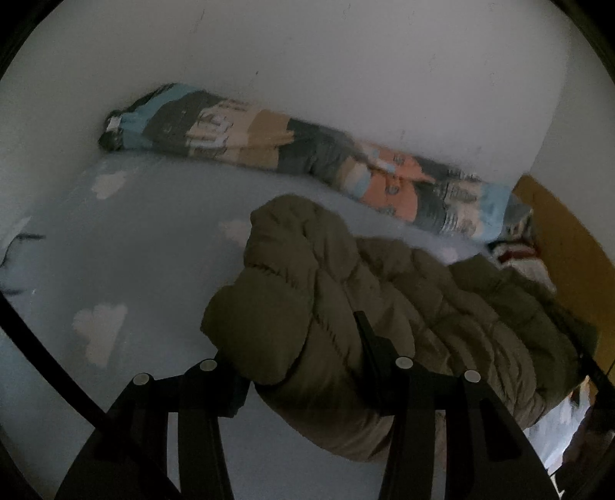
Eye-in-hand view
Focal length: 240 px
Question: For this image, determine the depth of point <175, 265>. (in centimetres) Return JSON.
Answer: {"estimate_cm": 33.2}

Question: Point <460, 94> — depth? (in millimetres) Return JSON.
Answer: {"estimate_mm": 757}

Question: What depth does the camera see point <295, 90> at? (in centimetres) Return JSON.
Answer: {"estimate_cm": 87.5}

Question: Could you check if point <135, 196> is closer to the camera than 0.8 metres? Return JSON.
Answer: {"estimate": true}

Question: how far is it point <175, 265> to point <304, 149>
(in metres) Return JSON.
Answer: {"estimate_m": 0.476}

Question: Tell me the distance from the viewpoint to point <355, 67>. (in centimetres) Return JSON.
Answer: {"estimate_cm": 77.3}

